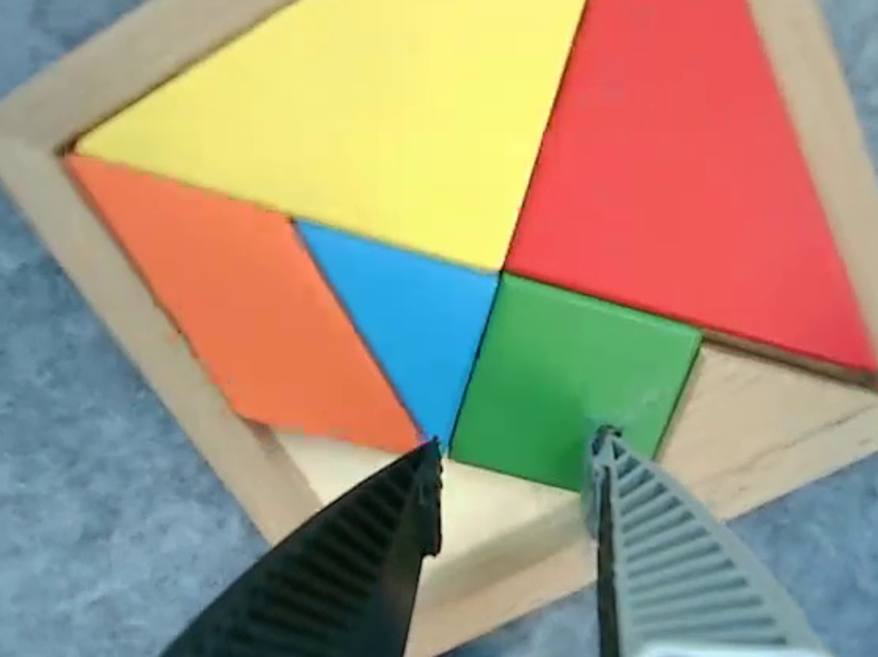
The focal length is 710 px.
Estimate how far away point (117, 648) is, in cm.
14.9
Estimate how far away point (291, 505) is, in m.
0.131
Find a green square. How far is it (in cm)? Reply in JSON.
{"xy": [567, 382], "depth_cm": 12.2}
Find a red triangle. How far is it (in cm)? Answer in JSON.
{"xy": [685, 187], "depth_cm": 11.1}
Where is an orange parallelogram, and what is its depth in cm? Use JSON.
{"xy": [246, 311], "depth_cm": 11.8}
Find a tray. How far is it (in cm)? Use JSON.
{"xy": [139, 296], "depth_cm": 11.8}
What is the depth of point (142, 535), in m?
0.141
